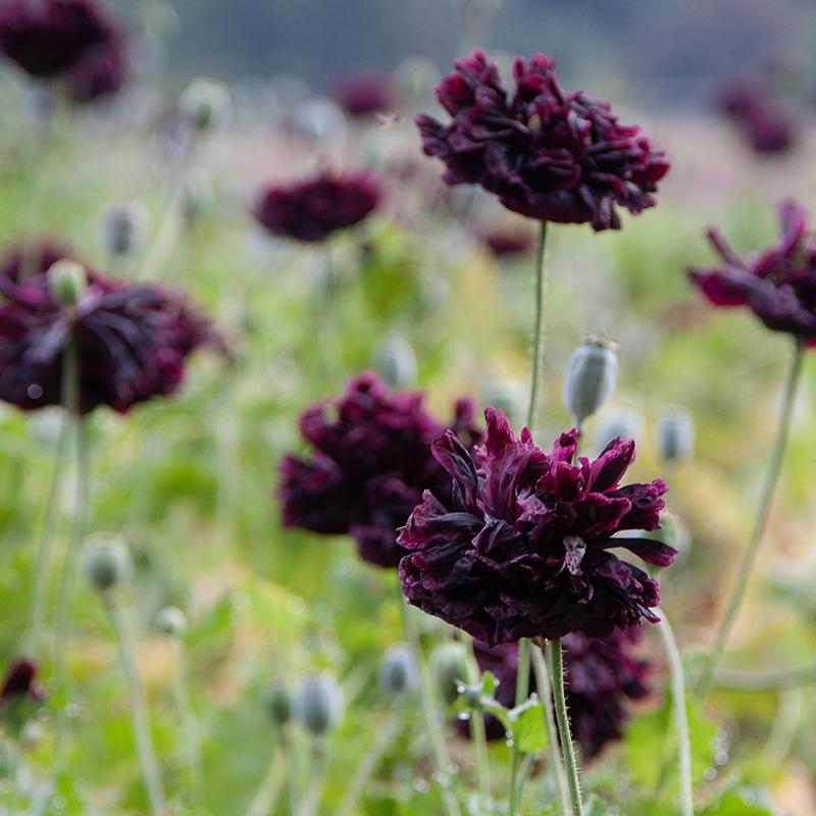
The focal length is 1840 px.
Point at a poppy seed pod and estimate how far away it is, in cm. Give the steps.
Pixel: (590, 377)
Endpoints: (575, 423), (603, 338)
Size in the image = √((603 - 575)² + (423 - 338)²) = 89 px
Real size ≈ 3.4 cm
Depth = focal length × real size / size in the image = 1840 × 3.4 / 89 = 70.3 cm
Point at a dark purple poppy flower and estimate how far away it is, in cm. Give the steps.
Pixel: (533, 539)
Endpoints: (399, 539), (674, 551)
Size in the image = √((674 - 399)² + (551 - 539)²) = 275 px
Real size ≈ 8.5 cm
Depth = focal length × real size / size in the image = 1840 × 8.5 / 275 = 56.9 cm
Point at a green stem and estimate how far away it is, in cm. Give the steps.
Pixel: (760, 522)
Endpoints: (702, 697), (803, 342)
Size in the image = √((803 - 702)² + (697 - 342)²) = 369 px
Real size ≈ 15.7 cm
Depth = focal length × real size / size in the image = 1840 × 15.7 / 369 = 78.3 cm
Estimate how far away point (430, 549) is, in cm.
57.4
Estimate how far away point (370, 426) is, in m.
0.738
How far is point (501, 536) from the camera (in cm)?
56.8
